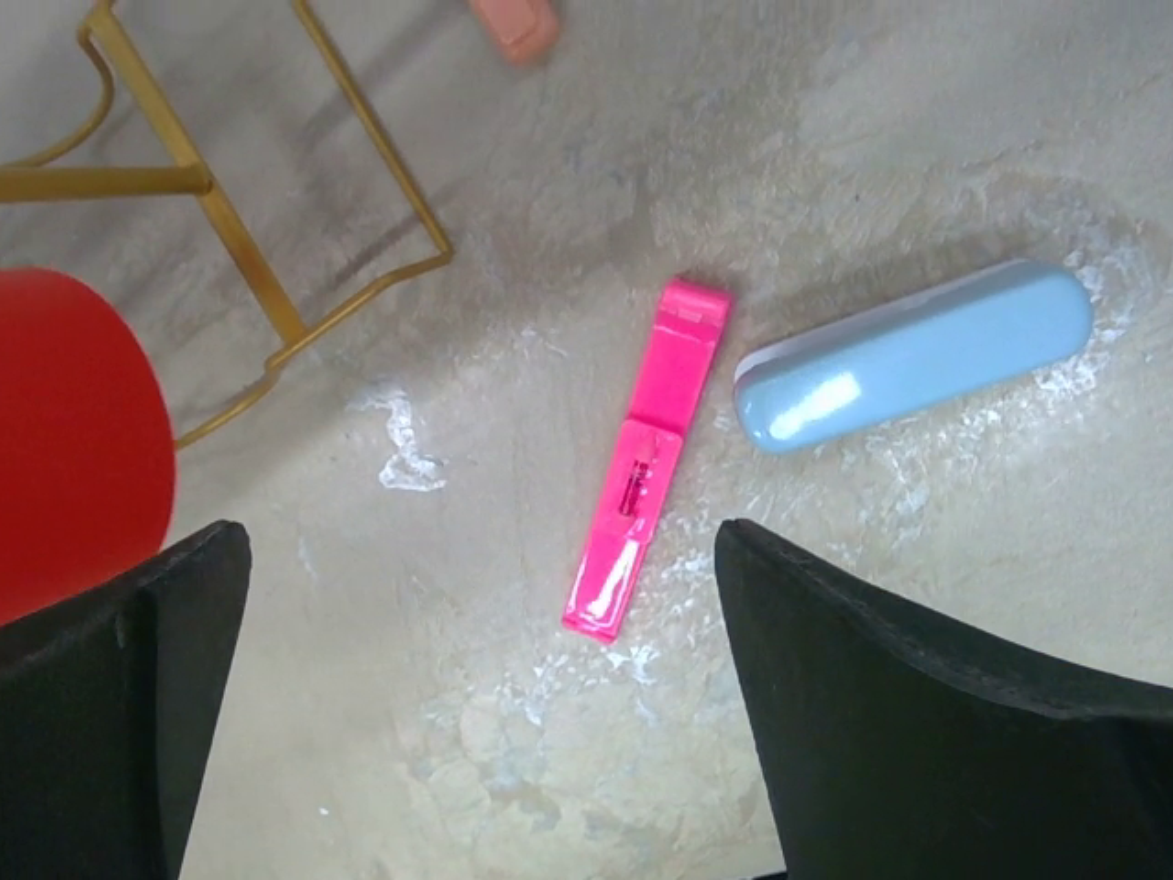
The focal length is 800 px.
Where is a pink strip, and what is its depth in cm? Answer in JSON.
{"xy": [693, 307], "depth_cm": 29.1}
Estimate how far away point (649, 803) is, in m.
0.377
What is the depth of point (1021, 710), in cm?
6.5
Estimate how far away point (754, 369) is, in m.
0.272
